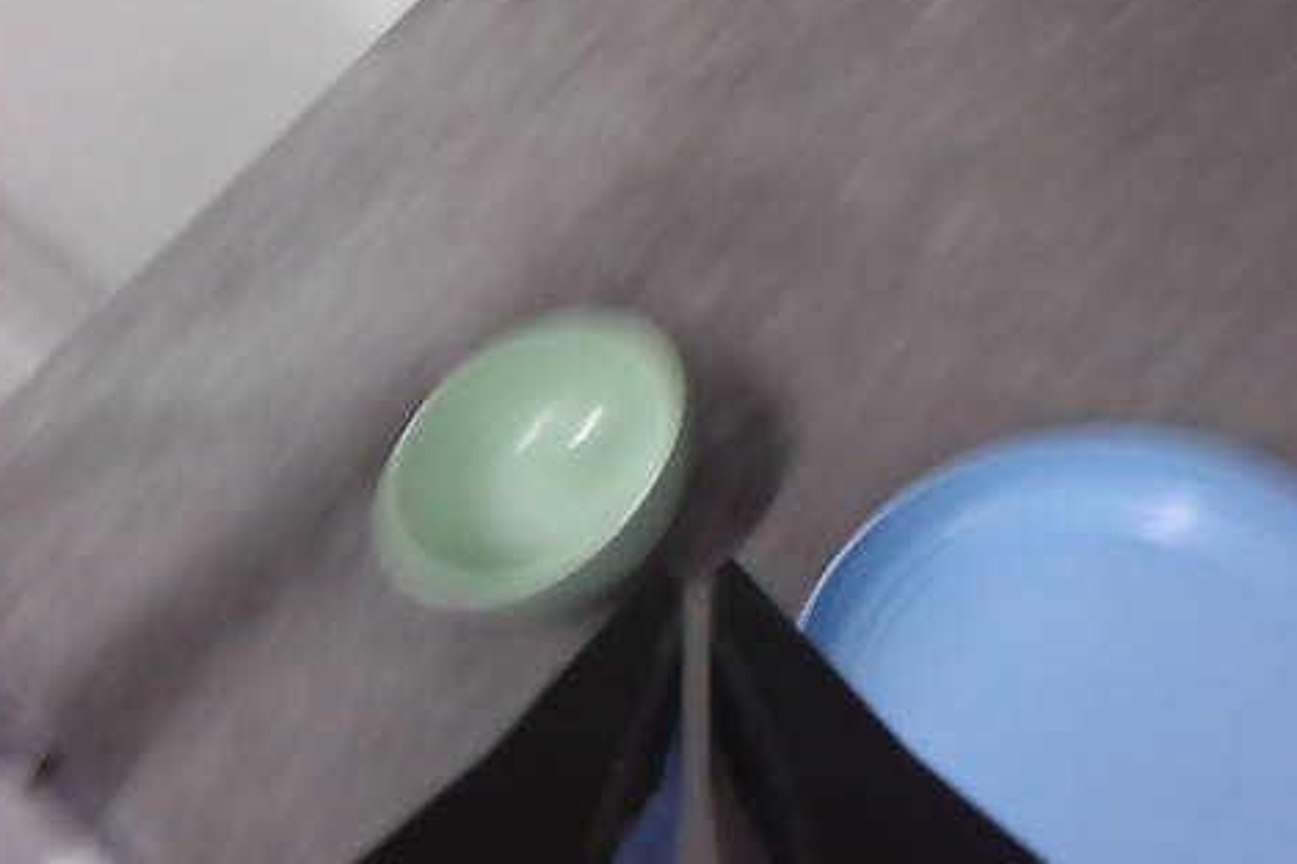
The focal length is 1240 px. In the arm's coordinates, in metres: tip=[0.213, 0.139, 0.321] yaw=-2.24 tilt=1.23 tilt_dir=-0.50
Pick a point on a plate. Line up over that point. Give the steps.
Plate: pixel (1152, 694)
Where the gripper would land: below the picture
Error right in the picture ≈ 0.027 m
Error up in the picture ≈ 0.140 m
Picture right, in the arm's axes = (cos(yaw), sin(yaw)) = (cos(-2.24), sin(-2.24)) = (-0.620, -0.784)
Picture up, in the arm's axes = (-sin(yaw), cos(yaw)) = (0.784, -0.620)
Move = error right · picture right + error up · picture up = 0.027 · (-0.620, -0.784) + 0.140 · (0.784, -0.620) = (0.093, -0.108) m
New position = tip + move = (0.213, 0.139) + (0.093, -0.108) = (0.306, 0.031) m
Length of the move = √(0.093² + (-0.108)²) = 0.143 m
Lined up already (within 0.02 m)? 0.143 ≥ 0.02, so no
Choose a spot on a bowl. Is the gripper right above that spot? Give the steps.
Bowl: pixel (536, 451)
Where the gripper would land: below the picture
Error right in the picture ≈ -0.202 m
Error up in the picture ≈ 0.298 m
Picture right, in the arm's axes = (cos(yaw), sin(yaw)) = (cos(-2.24), sin(-2.24)) = (-0.620, -0.784)
Picture up, in the arm's axes = (-sin(yaw), cos(yaw)) = (0.784, -0.620)
Move = error right · picture right + error up · picture up = -0.202 · (-0.620, -0.784) + 0.298 · (0.784, -0.620) = (0.359, -0.026) m
New position = tip + move = (0.213, 0.139) + (0.359, -0.026) = (0.572, 0.113) m
Length of the move = √(0.359² + (-0.026)²) = 0.360 m
Lined up (within 0.02 m)? 0.360 ≥ 0.02, so no
